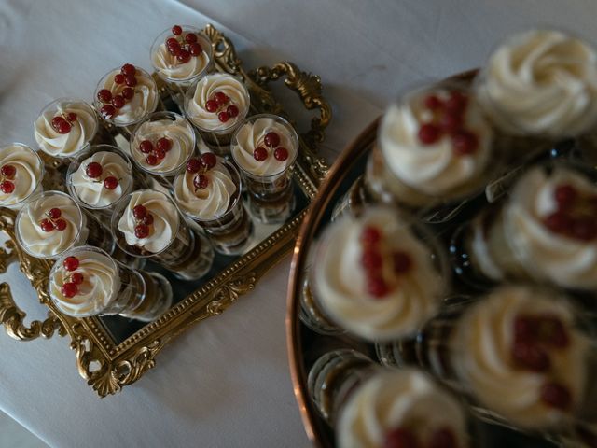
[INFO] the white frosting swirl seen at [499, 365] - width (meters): 0.050
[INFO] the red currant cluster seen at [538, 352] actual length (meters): 0.033
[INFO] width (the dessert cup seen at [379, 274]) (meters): 0.050
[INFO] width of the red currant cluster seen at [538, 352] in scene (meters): 0.020
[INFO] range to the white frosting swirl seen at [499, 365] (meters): 0.217
